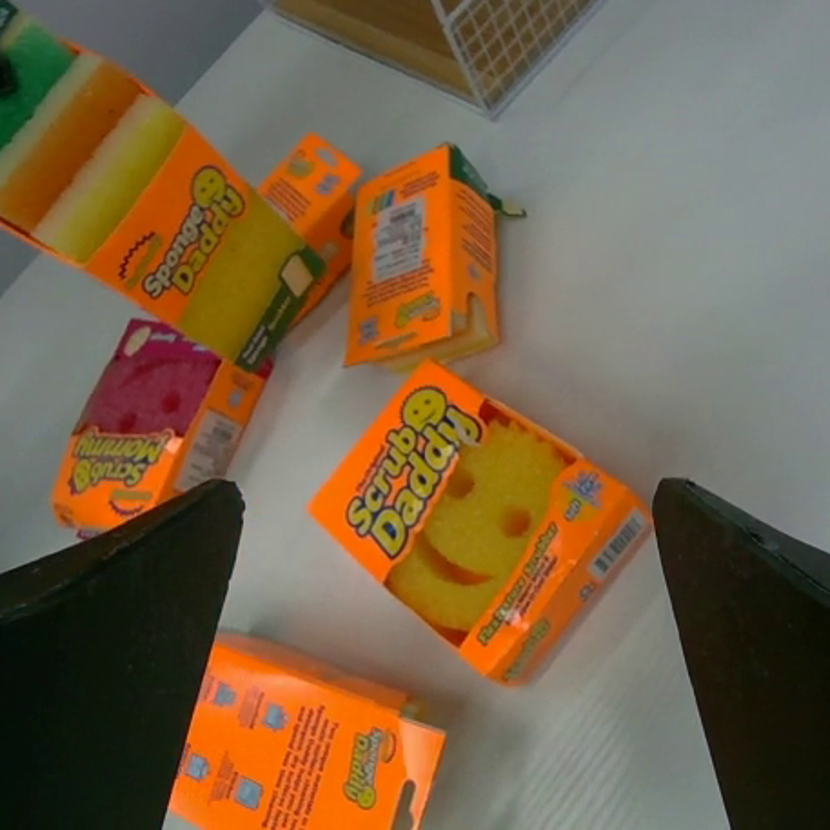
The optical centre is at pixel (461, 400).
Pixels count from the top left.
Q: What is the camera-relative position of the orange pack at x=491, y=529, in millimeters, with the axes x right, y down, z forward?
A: [14, 59, 327]
